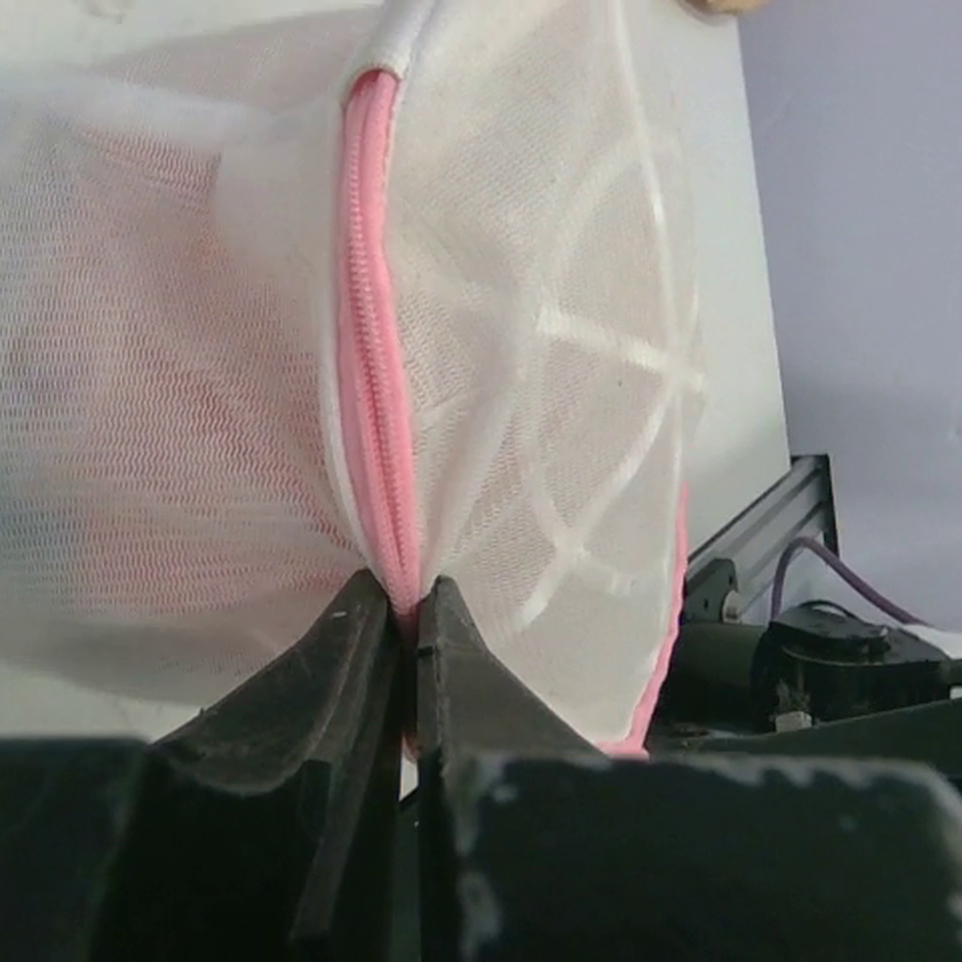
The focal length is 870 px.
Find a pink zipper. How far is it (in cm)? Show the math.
Location: (369, 341)
Endpoints: (360, 79), (384, 588)
Span in pixels = sqrt((384 - 360)^2 + (588 - 79)^2) = 510 px
True span ≈ 7.5 cm
Depth = focal length * true span / span in pixels = 870 * 7.5 / 510 = 12.8 cm
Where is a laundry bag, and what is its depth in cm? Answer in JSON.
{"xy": [269, 331], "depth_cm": 13.7}
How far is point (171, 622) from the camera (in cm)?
15.1
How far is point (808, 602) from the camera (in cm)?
70.3
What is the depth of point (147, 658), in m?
0.162
